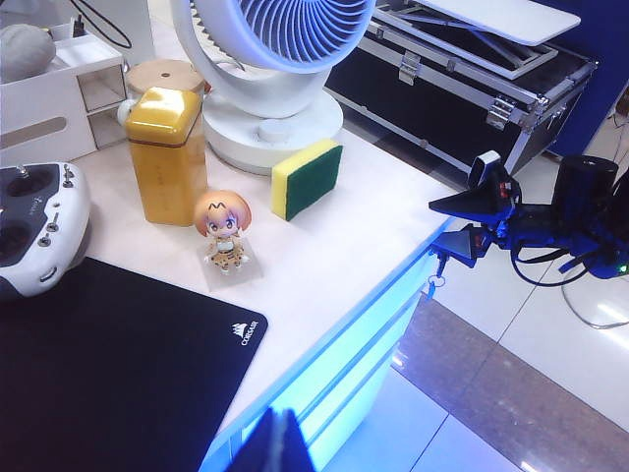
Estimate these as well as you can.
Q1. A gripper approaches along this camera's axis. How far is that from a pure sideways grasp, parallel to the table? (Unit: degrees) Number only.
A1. 45

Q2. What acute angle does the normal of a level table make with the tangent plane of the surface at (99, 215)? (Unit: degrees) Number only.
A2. 90

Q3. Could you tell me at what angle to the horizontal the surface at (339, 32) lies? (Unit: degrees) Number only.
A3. 60

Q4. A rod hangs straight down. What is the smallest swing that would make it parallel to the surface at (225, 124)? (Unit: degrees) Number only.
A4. 80

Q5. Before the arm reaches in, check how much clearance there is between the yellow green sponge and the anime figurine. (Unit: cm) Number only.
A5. 7.9

